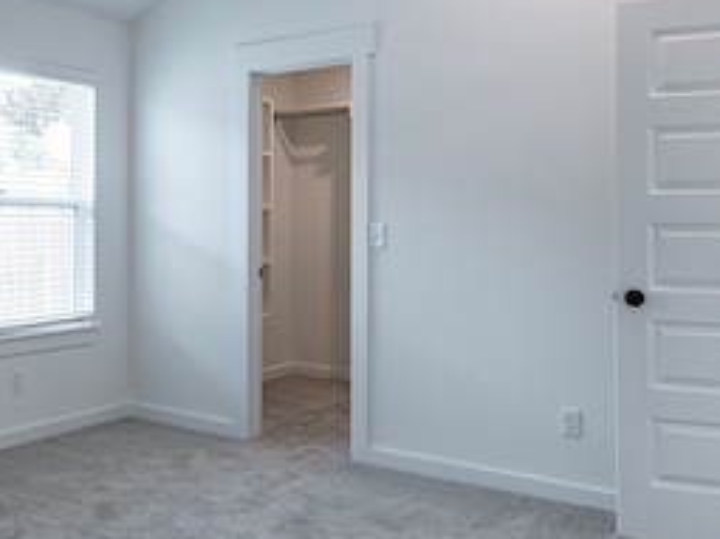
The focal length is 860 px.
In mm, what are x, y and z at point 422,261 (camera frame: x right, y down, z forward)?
(277, -52, 4485)

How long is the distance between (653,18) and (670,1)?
8cm

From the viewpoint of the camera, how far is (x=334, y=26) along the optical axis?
4623 millimetres

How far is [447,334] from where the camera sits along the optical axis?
4.45 metres

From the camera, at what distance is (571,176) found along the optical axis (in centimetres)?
412

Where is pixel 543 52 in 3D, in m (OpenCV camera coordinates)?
(0.80, -1.01, 4.14)

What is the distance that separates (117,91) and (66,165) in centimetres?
63

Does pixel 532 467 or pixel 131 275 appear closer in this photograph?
pixel 532 467

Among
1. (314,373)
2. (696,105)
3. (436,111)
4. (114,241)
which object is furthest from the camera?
(314,373)

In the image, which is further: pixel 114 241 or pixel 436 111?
pixel 114 241

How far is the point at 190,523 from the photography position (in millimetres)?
3585

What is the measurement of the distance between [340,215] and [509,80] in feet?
9.54

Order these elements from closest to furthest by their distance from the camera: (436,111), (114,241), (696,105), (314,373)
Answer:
(696,105), (436,111), (114,241), (314,373)

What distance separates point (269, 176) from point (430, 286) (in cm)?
265

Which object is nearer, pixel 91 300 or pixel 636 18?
pixel 636 18

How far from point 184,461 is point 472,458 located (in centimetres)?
144

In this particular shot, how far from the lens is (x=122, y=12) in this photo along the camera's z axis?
5114 millimetres

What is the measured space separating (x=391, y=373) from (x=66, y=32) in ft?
8.91

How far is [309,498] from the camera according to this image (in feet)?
13.2

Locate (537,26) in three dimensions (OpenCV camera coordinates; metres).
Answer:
(0.78, -1.13, 4.15)

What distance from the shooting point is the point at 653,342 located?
3771 mm

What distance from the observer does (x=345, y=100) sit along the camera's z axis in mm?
6803

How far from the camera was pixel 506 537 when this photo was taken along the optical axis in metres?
3.71
